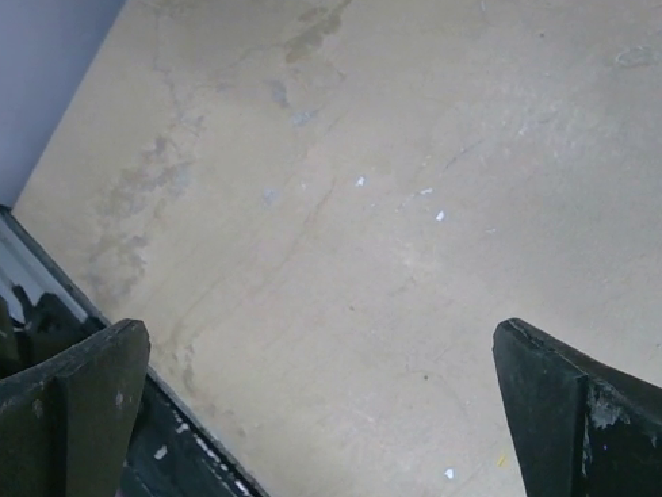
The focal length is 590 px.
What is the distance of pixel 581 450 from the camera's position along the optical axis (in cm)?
10.0

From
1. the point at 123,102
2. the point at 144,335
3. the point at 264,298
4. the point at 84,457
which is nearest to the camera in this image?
the point at 84,457

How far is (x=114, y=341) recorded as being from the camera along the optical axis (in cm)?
12.6

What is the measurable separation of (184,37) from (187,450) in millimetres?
398

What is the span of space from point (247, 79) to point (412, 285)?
257 millimetres

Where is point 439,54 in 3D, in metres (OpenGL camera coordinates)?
(0.079, 0.141, -0.431)

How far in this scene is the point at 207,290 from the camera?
0.49 meters

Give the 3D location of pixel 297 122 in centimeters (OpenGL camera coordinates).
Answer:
(-2.8, 10.3, -48.5)

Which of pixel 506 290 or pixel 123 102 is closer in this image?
pixel 506 290

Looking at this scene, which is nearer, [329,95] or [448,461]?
[448,461]

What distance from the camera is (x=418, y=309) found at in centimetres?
38.8

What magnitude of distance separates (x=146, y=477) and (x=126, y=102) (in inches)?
14.82

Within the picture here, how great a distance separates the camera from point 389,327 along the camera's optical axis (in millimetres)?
395

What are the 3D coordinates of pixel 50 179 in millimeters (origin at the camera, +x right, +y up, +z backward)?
(-315, 77, -654)

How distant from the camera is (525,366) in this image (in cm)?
12.8

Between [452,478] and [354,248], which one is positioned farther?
[354,248]

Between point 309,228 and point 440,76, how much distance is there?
14.6 centimetres

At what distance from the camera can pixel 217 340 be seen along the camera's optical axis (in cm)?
47.0

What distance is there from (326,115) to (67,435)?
39.6 cm

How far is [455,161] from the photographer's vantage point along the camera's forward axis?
0.40 m

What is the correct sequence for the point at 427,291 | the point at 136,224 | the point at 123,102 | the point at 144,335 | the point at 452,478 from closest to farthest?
the point at 144,335 → the point at 452,478 → the point at 427,291 → the point at 136,224 → the point at 123,102

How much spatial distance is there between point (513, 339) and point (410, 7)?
38.0cm

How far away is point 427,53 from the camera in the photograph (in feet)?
1.43
